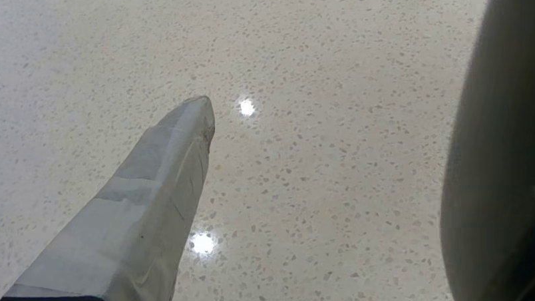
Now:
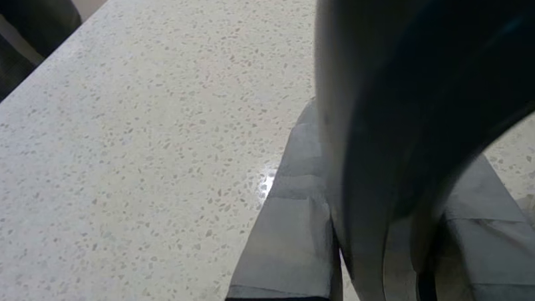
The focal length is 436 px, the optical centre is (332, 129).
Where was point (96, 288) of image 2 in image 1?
out of view
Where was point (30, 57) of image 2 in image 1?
out of view
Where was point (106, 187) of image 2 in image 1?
out of view
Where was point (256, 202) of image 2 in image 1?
out of view
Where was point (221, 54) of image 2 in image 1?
out of view
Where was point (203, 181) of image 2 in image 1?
out of view
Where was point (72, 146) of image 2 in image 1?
out of view
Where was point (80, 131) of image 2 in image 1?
out of view
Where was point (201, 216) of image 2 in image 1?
out of view
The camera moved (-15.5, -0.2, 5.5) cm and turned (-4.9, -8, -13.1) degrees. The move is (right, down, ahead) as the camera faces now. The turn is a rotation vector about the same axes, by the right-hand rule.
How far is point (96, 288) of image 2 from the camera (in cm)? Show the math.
Same point in image 1: out of view, so can't triangulate
Estimated depth: about 24.9 cm
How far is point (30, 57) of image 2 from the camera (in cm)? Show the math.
Same point in image 1: out of view, so can't triangulate
Estimated depth: about 106.2 cm
